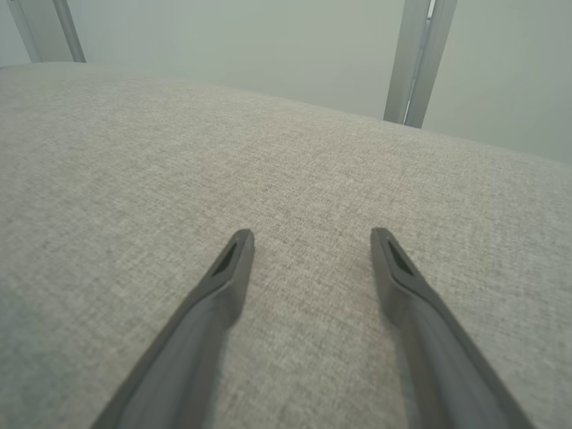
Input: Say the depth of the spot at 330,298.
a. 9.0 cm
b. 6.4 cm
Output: a
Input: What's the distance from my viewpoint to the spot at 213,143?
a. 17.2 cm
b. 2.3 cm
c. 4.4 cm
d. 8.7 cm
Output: a
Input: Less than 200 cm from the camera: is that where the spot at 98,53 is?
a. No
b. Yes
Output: b
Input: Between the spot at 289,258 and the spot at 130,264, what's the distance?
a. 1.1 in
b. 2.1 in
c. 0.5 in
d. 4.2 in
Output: b
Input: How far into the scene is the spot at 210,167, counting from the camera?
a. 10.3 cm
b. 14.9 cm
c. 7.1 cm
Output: b
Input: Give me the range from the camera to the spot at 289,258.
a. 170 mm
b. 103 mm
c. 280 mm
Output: b
